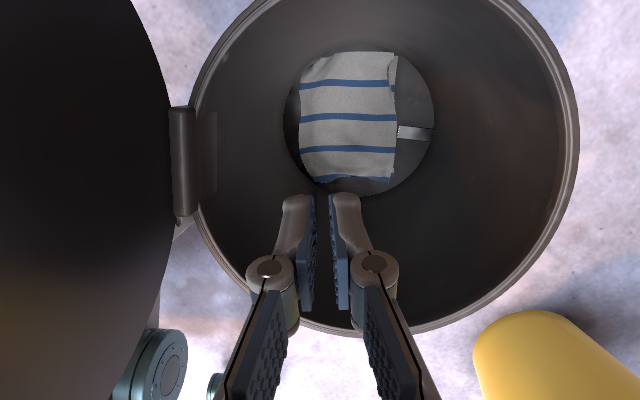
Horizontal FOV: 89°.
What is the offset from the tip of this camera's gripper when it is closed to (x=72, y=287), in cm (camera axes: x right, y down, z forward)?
(-10.9, 2.3, 0.5)

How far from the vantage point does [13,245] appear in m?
0.11

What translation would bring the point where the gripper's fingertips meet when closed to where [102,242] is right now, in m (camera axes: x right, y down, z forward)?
(-0.104, 0.005, 0.019)

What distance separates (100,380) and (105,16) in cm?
17.4

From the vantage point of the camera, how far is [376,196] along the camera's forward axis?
1.742 feet

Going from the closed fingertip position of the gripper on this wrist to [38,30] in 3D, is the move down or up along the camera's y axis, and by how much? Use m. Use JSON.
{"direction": "up", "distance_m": 0.073}

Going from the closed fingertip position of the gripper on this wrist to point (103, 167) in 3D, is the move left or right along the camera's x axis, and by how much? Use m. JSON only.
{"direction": "left", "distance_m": 0.100}

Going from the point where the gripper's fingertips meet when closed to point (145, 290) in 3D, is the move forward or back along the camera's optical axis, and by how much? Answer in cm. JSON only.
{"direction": "forward", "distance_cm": 5.8}

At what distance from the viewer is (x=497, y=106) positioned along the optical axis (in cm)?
27.0

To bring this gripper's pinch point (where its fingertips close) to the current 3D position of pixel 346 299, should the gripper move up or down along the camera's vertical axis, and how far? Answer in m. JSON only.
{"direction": "down", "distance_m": 0.020}

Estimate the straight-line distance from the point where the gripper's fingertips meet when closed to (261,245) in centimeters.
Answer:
16.7

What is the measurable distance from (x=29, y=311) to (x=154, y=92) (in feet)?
0.38

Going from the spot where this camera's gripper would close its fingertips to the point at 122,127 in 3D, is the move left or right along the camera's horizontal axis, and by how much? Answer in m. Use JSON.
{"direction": "left", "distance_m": 0.096}

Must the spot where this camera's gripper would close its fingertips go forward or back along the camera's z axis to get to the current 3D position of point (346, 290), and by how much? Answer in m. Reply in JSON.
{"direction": "back", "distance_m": 0.025}

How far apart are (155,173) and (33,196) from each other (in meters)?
0.07

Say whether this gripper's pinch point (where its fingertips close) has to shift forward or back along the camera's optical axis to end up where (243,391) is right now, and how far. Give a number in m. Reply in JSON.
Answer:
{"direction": "back", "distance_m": 0.066}

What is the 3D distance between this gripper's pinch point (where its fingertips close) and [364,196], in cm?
41.6

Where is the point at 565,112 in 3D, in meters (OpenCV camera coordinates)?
(0.140, -0.050, 0.185)

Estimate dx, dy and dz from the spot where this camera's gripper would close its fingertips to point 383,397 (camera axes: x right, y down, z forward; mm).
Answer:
(15, 36, -51)

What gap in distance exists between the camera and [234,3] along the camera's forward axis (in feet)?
1.61
